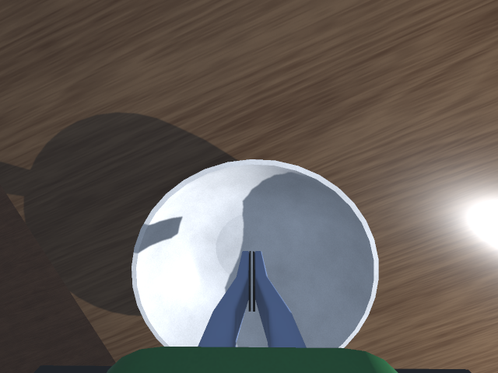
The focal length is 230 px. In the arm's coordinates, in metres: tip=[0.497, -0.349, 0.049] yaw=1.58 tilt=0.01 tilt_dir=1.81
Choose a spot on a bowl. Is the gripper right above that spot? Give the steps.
Bowl: at (268, 219)
Going straight down, the gripper lands at: (251, 232)
Offset right in the picture ≈ 0.014 m
Offset up in the picture ≈ 0.012 m
Picture right, in the arm's axes = (cos(yaw), sin(yaw)) = (cos(1.58), sin(1.58)) = (-0.009, 1.000)
Picture up, in the arm's axes = (-sin(yaw), cos(yaw)) = (-1.000, -0.009)
Move = offset right × picture right + offset up × picture up = 0.014 × (-0.009, 1.000) + 0.012 × (-1.000, -0.009) = (-0.012, 0.014) m
Target = tip + move = (0.497, -0.349) + (-0.012, 0.014) = (0.485, -0.335) m
Length of the move = √((-0.012)² + 0.014²) = 0.018 m
Lined up (within 0.02 m)? 0.018 < 0.02, so yes
